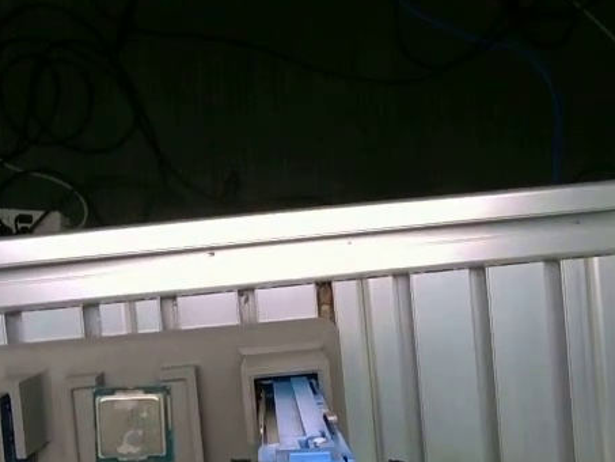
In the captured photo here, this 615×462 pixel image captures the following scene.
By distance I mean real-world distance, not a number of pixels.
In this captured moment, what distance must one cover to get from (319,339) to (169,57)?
3.243 ft

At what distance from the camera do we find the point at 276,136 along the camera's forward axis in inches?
44.05

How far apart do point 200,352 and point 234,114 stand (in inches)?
35.87

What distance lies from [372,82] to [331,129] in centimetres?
13.0

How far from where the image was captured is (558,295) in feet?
0.93

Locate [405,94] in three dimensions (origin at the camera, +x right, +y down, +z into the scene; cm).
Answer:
(20.1, -28.0, 114.1)

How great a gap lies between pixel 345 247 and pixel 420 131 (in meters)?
0.91

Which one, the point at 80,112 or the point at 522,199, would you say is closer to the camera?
the point at 522,199

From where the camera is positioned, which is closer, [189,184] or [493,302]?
[493,302]

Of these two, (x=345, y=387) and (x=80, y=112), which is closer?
(x=345, y=387)

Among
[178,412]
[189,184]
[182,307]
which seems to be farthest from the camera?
[189,184]

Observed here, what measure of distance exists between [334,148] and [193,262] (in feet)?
2.88

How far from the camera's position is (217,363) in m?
0.26

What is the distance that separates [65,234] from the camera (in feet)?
0.88

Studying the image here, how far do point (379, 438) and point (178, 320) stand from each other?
120 mm

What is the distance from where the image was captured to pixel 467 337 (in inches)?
10.94

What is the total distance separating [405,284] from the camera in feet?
0.91

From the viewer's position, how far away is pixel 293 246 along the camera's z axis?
0.28 meters

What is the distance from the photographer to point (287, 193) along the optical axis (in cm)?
111.1

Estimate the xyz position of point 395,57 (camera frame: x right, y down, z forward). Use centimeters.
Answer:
(18.1, -35.6, 114.4)

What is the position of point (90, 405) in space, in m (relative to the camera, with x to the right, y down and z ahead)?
(-0.104, 0.084, 0.248)

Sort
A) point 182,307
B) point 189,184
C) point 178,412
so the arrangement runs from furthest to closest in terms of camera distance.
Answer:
point 189,184, point 182,307, point 178,412

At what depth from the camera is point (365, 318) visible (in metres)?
0.28
